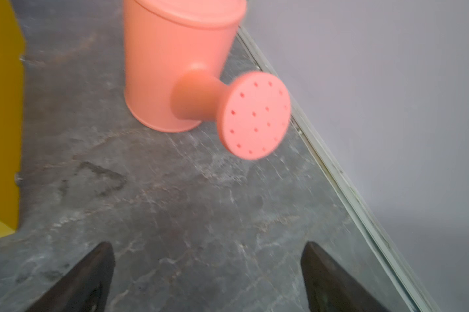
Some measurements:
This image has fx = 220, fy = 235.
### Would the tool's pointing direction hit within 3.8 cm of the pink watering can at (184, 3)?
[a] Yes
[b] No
[b]

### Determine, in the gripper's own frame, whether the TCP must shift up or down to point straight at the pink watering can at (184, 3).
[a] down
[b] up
[b]

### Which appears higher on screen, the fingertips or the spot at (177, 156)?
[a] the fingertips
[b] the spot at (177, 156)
[b]

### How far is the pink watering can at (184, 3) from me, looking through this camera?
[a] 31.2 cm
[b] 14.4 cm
[b]

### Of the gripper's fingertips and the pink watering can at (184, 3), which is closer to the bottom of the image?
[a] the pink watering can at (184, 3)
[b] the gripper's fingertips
[b]

